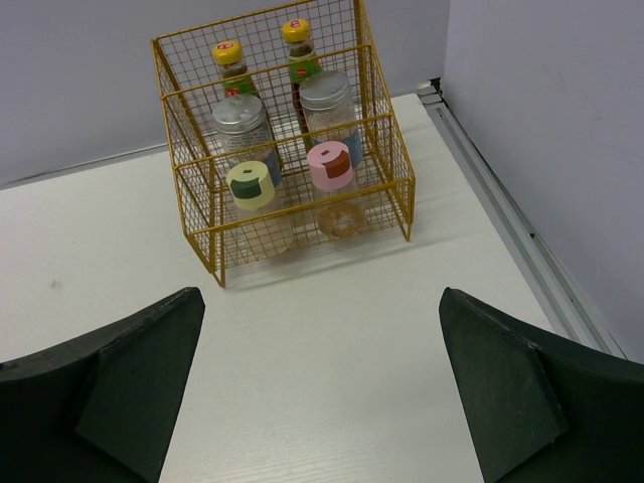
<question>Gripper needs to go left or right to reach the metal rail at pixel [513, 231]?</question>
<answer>right</answer>
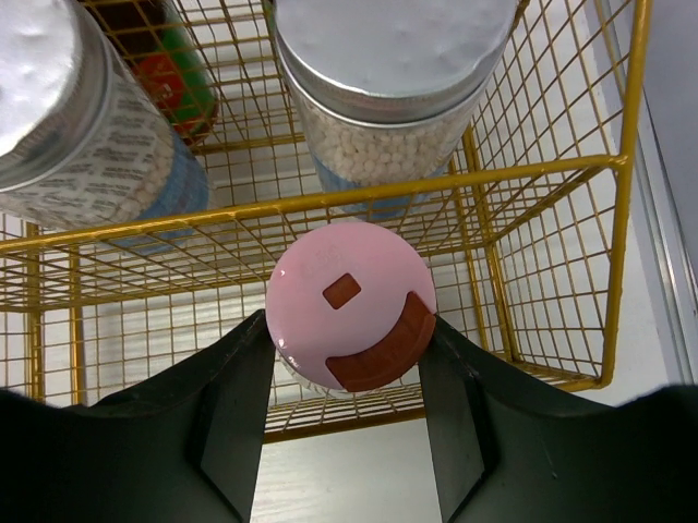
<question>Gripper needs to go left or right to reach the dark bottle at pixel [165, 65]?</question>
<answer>left</answer>
